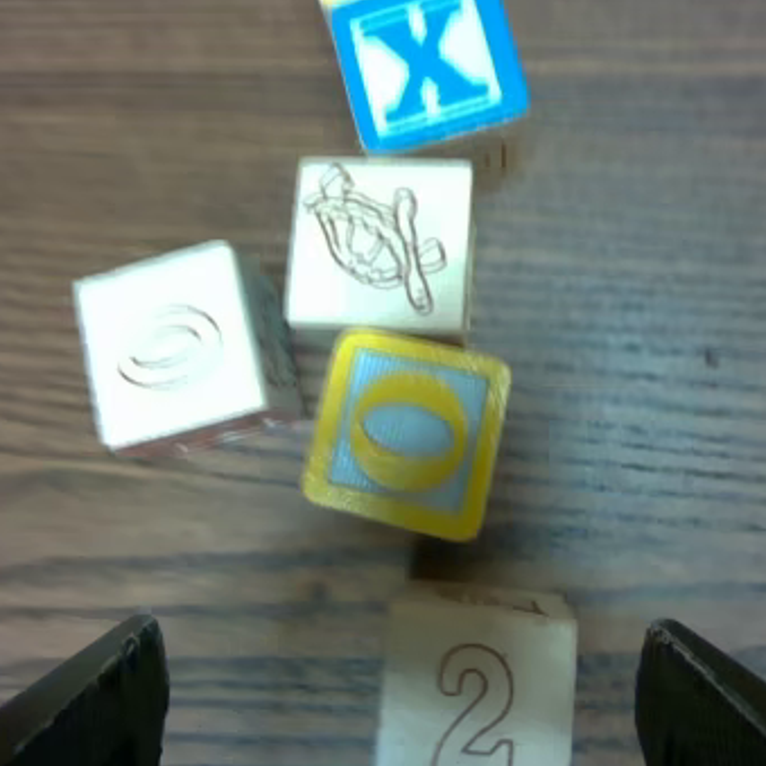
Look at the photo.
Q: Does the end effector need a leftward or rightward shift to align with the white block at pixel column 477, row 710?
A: Right, that's it.
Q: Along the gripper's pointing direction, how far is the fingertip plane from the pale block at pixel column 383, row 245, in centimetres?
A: 5.1 centimetres from the fingertips.
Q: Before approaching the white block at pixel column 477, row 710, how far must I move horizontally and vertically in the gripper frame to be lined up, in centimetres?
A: Move the gripper 1.3 centimetres to the right and 2.1 centimetres down.
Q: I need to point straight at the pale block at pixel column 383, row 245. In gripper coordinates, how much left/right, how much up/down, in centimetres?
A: The in-plane displacement from the gripper axis to the pale block at pixel column 383, row 245 amounts to 0.3 centimetres to the left and 4.2 centimetres up.
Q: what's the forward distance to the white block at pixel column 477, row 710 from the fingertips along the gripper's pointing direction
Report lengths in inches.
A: About 0.4 inches along the axis.
